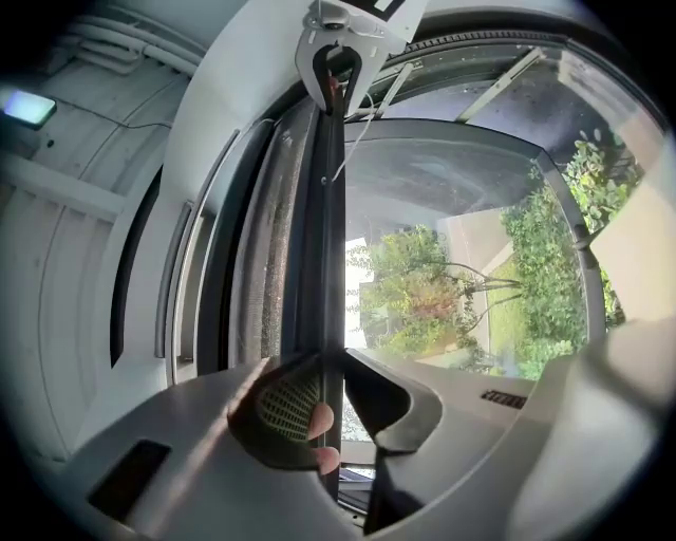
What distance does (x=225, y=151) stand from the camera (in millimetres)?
316

